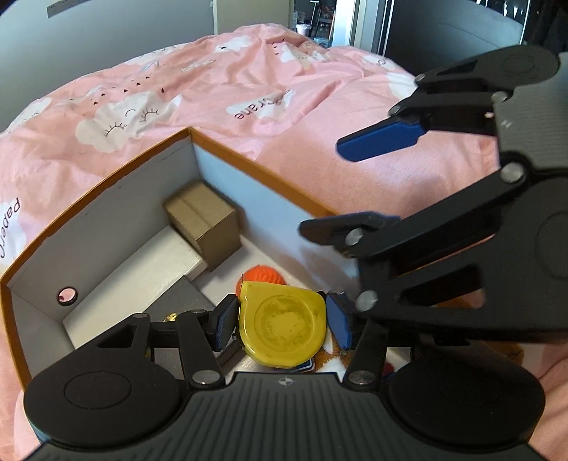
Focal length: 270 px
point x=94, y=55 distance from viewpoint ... 105.8 cm.
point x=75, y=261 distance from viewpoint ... 17.4 cm.
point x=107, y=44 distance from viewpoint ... 106.7 cm.
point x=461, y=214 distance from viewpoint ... 6.5 cm.
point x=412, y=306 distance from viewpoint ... 6.5 cm.
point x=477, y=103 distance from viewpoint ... 7.4 cm.
